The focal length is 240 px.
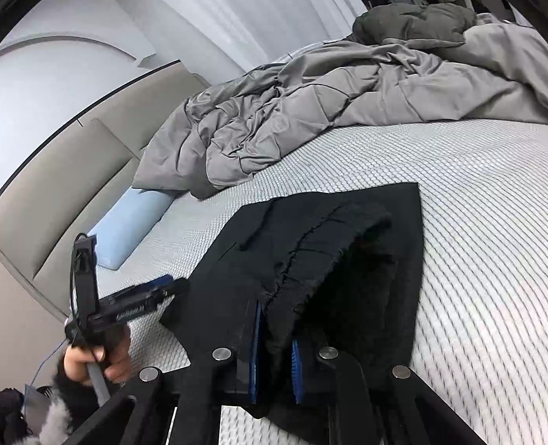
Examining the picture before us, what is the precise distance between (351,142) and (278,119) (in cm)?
21.7

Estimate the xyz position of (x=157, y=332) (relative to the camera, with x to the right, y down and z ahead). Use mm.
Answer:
(-187, 172, 321)

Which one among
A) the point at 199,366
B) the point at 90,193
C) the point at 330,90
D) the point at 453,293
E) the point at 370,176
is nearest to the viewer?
the point at 199,366

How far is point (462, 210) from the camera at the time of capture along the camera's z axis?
0.669 ft

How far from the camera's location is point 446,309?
0.150 metres

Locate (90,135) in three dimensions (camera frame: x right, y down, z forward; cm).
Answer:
(-98.5, -50.9, 95.7)

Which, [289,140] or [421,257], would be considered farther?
[289,140]

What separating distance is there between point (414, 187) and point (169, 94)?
1.609 metres

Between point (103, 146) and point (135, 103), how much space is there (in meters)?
0.351

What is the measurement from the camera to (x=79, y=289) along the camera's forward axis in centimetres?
19.9

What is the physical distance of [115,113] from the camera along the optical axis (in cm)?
107.0

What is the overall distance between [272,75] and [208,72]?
1.157 meters

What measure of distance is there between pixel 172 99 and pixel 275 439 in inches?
67.89

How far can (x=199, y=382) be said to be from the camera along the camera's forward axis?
5.6cm

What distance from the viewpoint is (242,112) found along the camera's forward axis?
0.712m

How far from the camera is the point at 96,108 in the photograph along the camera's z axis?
0.977 meters

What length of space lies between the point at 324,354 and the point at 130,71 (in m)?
2.102

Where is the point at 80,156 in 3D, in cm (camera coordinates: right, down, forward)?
(-100.2, -38.1, 91.1)

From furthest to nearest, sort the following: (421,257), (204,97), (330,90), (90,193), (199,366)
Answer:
1. (90,193)
2. (204,97)
3. (330,90)
4. (421,257)
5. (199,366)

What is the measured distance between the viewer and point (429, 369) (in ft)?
0.409

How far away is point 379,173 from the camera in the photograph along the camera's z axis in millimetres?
338

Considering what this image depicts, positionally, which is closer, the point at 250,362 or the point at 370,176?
the point at 250,362

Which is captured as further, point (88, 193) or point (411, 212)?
point (88, 193)
